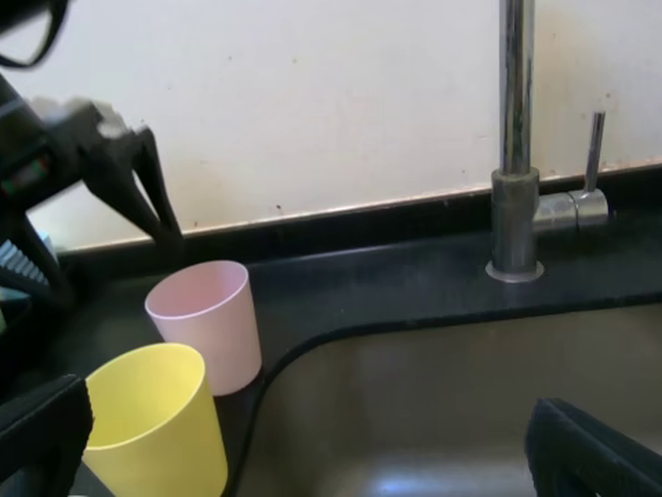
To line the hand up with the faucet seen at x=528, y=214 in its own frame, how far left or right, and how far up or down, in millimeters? The gripper should go 180 mm to the right and 75 mm down.
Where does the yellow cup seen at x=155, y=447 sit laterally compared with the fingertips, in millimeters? Probably 76 mm to the left.
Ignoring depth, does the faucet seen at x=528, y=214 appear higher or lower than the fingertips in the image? In the image, the faucet seen at x=528, y=214 appears higher than the fingertips.
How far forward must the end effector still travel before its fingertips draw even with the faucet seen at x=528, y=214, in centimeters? Something like 28.3 cm.
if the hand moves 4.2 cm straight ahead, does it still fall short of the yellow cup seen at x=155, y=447 Yes
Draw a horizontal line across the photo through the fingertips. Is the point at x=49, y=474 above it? No.
